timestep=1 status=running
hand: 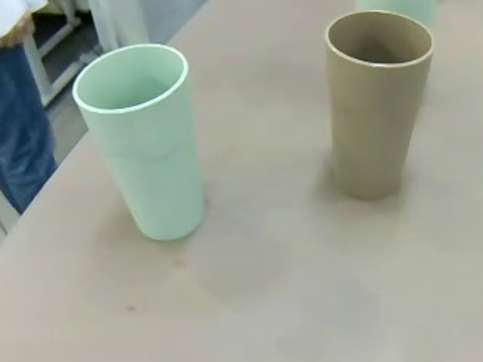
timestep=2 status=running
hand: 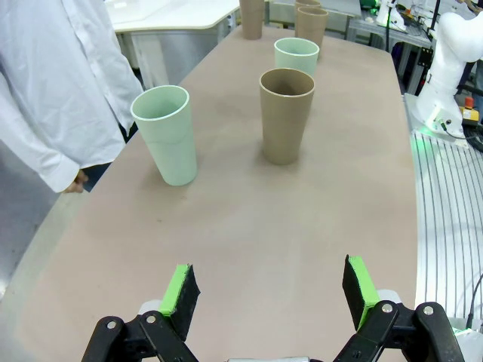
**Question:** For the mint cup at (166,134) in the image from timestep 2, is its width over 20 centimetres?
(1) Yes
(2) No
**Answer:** (2)

